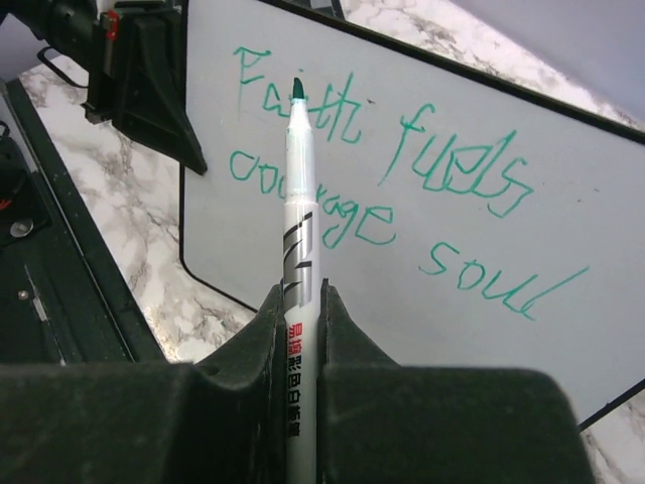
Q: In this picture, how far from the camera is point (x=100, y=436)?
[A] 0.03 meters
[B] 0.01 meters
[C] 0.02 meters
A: [A]
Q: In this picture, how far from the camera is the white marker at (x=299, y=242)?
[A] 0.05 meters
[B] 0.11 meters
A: [B]
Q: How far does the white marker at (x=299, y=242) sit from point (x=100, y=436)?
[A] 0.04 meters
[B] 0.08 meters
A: [B]
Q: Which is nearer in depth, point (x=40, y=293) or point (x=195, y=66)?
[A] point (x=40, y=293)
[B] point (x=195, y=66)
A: [B]
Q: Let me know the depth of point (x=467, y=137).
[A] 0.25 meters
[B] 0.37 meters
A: [A]
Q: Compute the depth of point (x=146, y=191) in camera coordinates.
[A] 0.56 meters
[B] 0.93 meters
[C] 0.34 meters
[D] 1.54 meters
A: [A]
